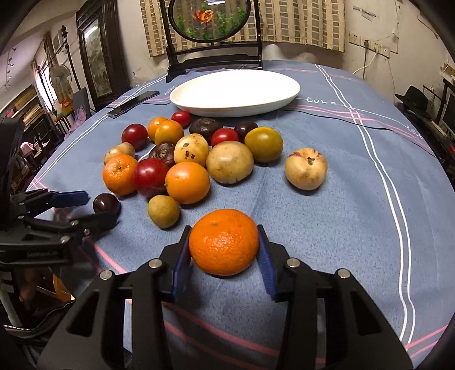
To pick up the small orange at (223, 244), how wide is it across? I need it in millimeters.
41

What's the distance between the small orange at (223, 244) and the tan fruit at (192, 148)? I need it in millimeters.
104

Can you see whether the pale round fruit at (305, 167) or the tan fruit at (192, 148) is farther from the camera?
tan fruit

